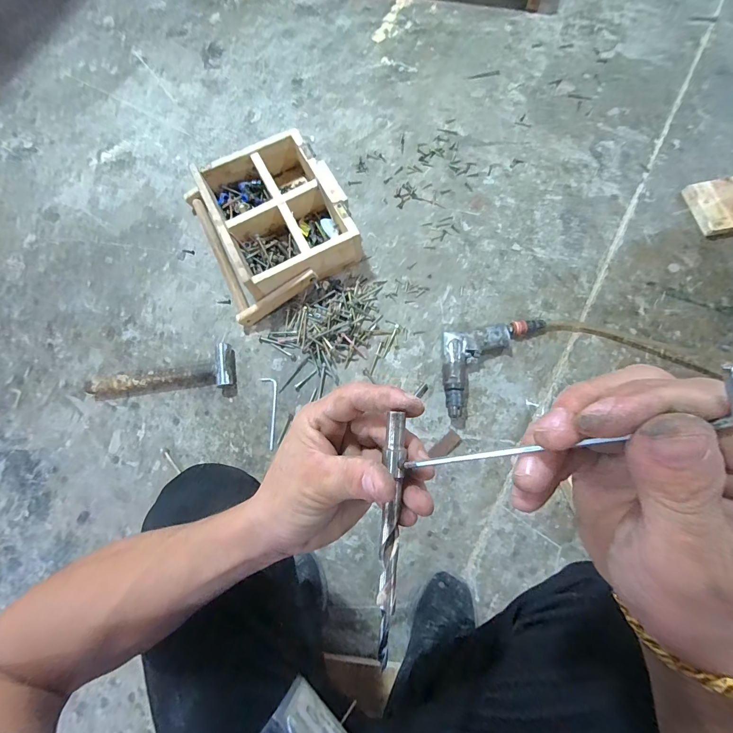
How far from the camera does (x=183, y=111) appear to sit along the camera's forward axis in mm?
856

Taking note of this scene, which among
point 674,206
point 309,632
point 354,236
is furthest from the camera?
point 674,206

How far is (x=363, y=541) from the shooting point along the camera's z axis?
0.597 metres

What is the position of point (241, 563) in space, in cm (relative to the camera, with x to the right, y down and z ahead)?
(-7.7, 12.1, 21.5)

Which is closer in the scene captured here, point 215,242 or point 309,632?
point 309,632

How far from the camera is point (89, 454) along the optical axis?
670mm

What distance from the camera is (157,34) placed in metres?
0.917

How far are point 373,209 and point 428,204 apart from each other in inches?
4.71

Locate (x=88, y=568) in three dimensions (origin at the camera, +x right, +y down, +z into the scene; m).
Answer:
(-0.195, 0.142, 0.247)

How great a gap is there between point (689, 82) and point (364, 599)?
4.262 feet

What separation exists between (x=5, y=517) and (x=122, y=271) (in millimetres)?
522

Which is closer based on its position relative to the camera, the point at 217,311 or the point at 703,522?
the point at 703,522

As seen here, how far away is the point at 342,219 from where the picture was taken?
2.166 ft

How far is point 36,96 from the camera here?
0.880m

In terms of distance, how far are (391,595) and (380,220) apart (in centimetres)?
72.5

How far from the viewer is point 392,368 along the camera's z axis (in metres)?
0.673

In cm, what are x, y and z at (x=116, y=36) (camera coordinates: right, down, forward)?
(-65.5, -86.5, 92.1)

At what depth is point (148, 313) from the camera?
73.5 cm

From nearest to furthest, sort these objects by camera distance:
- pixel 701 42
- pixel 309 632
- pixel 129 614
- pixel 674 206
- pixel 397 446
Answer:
pixel 397 446 < pixel 129 614 < pixel 309 632 < pixel 674 206 < pixel 701 42

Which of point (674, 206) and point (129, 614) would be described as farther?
point (674, 206)

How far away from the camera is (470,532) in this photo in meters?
0.593

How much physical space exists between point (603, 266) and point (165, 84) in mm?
1113

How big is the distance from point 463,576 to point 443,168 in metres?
0.814
